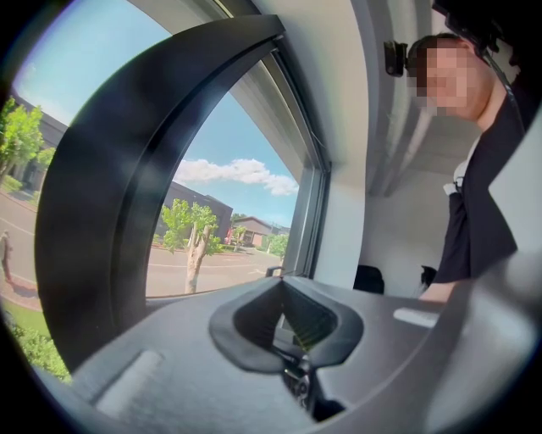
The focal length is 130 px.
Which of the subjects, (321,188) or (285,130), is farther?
(321,188)

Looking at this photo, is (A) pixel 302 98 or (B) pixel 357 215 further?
(B) pixel 357 215

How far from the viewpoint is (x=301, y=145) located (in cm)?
68.1

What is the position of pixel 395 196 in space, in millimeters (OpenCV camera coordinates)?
(1585, -256, 1352)

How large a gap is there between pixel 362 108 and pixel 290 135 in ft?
1.262

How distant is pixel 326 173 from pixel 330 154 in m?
0.131

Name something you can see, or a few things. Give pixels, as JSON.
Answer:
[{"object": "person", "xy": [486, 196]}]

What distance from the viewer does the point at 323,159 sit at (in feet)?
2.355

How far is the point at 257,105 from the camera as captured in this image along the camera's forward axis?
443mm

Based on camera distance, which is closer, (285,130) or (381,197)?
(285,130)

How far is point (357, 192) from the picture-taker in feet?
2.399

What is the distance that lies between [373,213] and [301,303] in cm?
187.0

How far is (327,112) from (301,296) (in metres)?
0.733

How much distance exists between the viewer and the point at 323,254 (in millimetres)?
721

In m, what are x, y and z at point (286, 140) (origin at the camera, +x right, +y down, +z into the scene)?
(0.055, -0.419, 0.656)

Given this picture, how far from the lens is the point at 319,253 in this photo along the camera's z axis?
730 mm

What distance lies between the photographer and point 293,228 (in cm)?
78.9

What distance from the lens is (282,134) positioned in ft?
2.014
